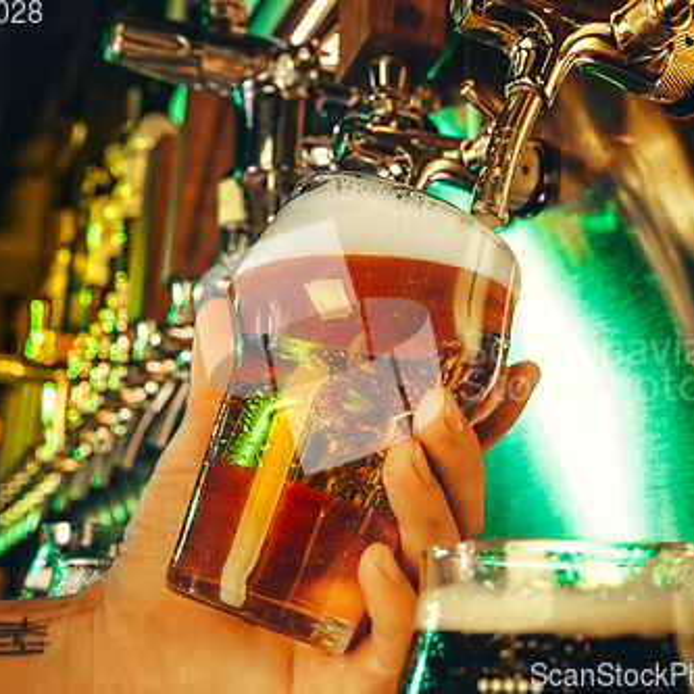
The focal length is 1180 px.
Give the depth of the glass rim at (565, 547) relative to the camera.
267 millimeters
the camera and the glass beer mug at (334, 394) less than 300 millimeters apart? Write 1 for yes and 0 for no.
0
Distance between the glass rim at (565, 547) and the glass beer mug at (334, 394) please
128 millimeters
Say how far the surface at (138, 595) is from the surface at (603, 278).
249 millimeters
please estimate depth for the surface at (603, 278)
545 millimeters
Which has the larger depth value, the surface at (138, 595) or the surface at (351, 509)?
the surface at (138, 595)
